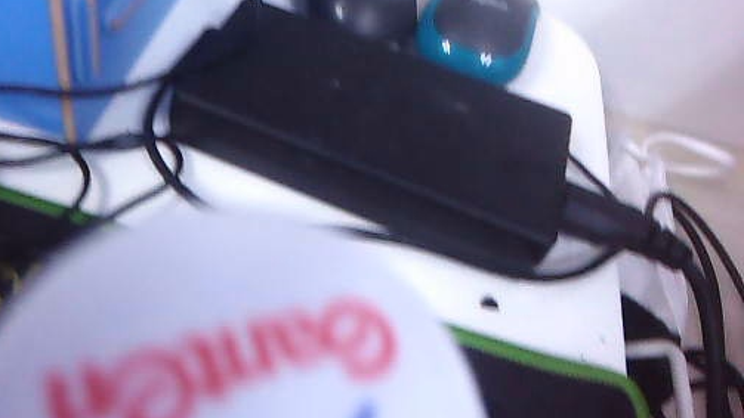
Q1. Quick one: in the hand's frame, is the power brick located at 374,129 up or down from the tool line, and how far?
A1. 5.8 centimeters down

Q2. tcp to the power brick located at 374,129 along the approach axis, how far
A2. roughly 17.1 centimeters

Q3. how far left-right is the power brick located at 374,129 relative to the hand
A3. 4.4 centimeters right

